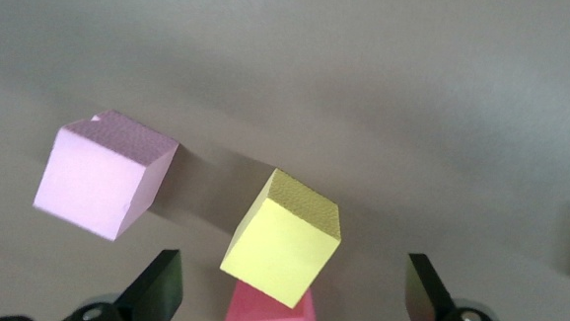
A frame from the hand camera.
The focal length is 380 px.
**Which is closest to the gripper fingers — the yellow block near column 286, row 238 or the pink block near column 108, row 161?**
the yellow block

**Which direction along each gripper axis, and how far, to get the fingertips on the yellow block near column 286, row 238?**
left: 1.2 cm, down: 2.0 cm and forward: 9.3 cm

